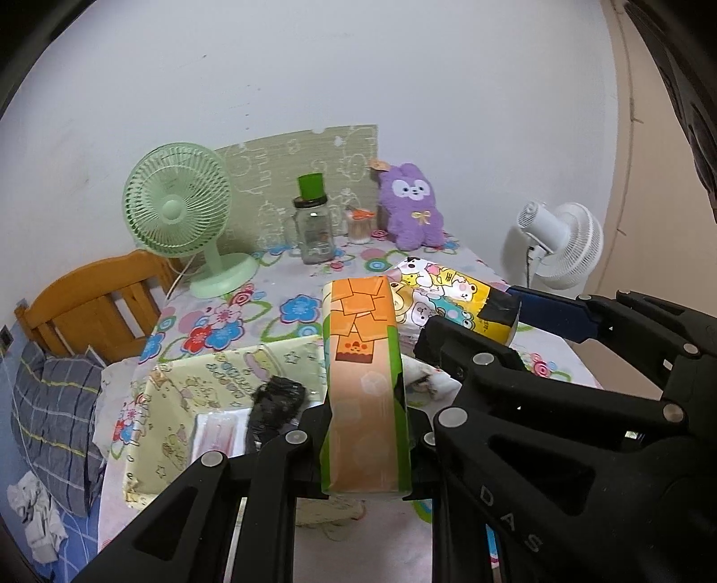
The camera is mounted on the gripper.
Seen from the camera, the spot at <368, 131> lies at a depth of 22 inches.
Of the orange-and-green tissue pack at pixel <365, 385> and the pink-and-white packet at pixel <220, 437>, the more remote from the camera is the pink-and-white packet.
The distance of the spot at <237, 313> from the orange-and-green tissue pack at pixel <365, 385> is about 18 inches.
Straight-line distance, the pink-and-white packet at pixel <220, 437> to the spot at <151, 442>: 4 inches.
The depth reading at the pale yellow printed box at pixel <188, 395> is 10 inches.
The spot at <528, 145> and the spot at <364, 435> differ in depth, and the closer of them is the spot at <364, 435>.
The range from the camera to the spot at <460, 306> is 5 inches.
